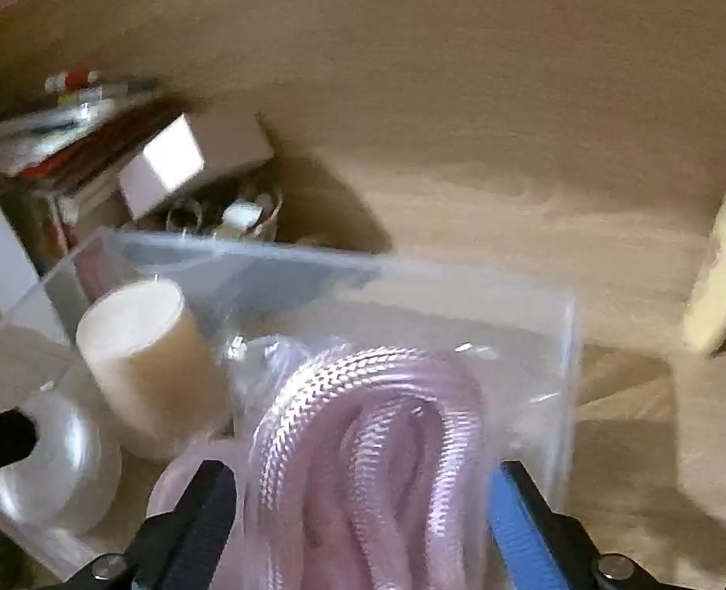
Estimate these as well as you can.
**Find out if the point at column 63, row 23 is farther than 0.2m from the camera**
Yes.

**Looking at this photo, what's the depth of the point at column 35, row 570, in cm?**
15.5

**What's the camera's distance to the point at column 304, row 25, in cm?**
24.9

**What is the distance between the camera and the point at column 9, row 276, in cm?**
27.6

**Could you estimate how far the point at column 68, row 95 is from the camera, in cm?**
26.9

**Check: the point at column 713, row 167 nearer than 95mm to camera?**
No.

